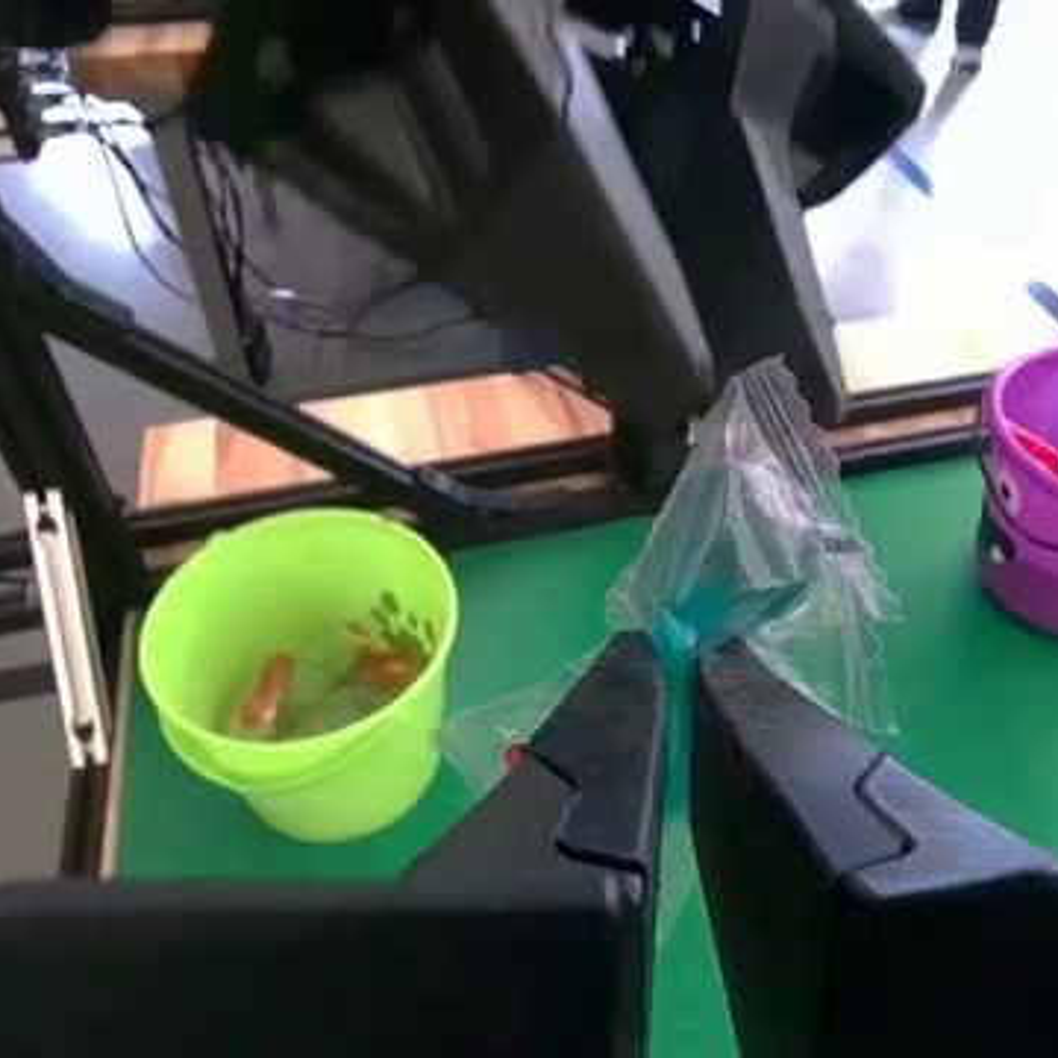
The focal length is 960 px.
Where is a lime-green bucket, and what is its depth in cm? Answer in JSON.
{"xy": [315, 571], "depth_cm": 51.4}
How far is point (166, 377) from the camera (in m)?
0.504
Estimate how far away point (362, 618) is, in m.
0.531
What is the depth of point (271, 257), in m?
2.303
